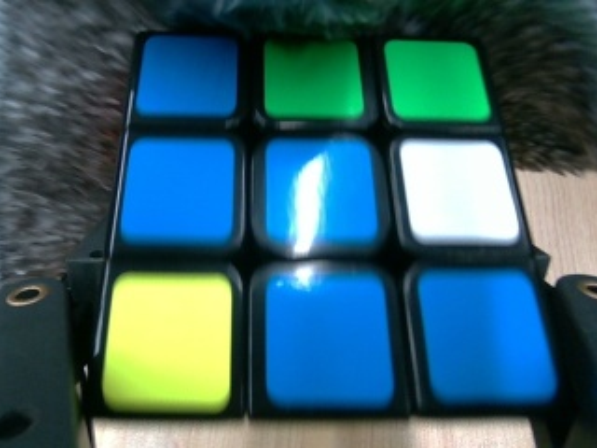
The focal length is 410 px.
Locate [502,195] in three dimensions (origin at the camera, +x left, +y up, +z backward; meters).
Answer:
(-0.037, 0.005, -0.077)

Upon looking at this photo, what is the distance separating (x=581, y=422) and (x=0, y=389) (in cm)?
7.9

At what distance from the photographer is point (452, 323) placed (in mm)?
68

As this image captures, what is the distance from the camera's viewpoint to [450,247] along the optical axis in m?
0.072

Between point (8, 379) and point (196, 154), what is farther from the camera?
point (196, 154)

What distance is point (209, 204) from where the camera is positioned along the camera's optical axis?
2.83 inches

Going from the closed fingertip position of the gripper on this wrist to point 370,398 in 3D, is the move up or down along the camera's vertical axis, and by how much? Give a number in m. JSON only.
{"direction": "down", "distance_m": 0.021}

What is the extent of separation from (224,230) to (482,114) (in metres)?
0.054

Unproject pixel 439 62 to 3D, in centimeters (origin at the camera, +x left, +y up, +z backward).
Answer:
(-2.8, 3.2, -8.3)

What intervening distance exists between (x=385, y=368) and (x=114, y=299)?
4.6 cm

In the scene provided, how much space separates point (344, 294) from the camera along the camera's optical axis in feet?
0.226

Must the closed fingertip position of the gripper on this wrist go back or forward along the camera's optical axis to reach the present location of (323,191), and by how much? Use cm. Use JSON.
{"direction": "back", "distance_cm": 3.9}

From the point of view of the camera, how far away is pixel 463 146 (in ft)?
0.257

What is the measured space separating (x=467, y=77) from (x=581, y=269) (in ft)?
0.435

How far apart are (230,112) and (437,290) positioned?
49 millimetres

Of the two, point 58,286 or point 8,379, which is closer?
point 8,379

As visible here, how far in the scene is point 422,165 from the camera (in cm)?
7.6

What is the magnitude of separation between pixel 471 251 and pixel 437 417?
0.028m

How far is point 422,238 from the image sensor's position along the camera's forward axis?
73 mm

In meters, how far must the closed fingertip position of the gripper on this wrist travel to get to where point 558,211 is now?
0.138

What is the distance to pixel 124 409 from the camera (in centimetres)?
6.1

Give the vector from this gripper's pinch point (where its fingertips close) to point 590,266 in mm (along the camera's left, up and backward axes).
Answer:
(-119, -11, -63)

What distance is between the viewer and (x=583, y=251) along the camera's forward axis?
0.590 ft

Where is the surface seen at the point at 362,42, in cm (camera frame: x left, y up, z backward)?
(-1.3, 3.7, -8.2)

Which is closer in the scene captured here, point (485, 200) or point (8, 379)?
point (8, 379)
